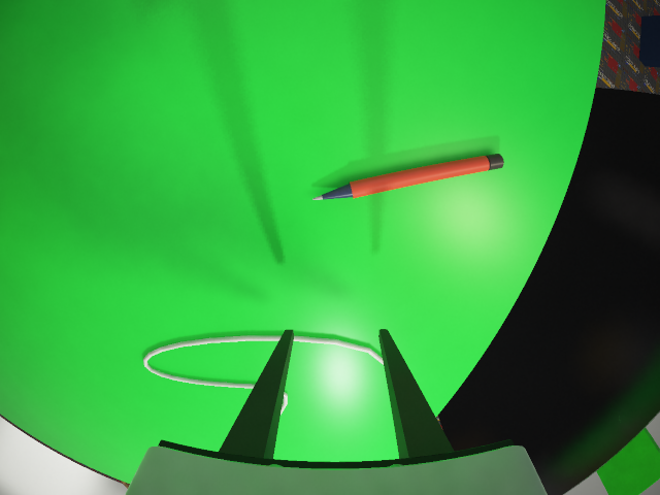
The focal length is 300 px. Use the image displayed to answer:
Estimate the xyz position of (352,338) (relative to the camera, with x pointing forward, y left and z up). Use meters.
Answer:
(0.191, -0.015, -0.060)

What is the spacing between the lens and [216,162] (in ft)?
0.453

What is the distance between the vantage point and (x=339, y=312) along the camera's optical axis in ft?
0.595

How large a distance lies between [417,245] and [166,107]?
15.3cm

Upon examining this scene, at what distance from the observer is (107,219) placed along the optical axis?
0.146 metres

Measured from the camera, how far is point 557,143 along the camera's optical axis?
139 millimetres

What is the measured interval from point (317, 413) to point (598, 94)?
0.703m

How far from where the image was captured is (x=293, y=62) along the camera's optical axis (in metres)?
0.120

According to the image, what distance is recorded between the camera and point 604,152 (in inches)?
14.21

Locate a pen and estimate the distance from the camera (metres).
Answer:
[415,176], 0.139 metres

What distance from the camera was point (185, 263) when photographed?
16.1 centimetres

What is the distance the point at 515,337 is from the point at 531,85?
581mm

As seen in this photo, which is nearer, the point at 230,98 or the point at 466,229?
the point at 230,98

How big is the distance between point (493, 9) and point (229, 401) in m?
0.327

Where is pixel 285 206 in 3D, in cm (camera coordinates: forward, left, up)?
(15.0, 2.3, 2.1)

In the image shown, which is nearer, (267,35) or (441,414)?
(267,35)

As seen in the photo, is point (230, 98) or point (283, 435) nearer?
point (230, 98)

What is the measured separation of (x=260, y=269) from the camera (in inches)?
6.51
